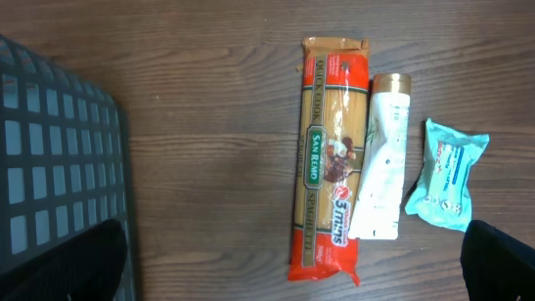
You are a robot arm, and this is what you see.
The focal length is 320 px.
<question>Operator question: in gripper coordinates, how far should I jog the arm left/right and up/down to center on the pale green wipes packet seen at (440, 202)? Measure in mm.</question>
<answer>To line the gripper up with the pale green wipes packet seen at (440, 202) in its own frame, it should move 190 millimetres to the right and 188 millimetres down.</answer>
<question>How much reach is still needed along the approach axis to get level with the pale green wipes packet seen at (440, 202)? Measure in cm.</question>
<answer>24.2 centimetres in the pointing direction.</answer>
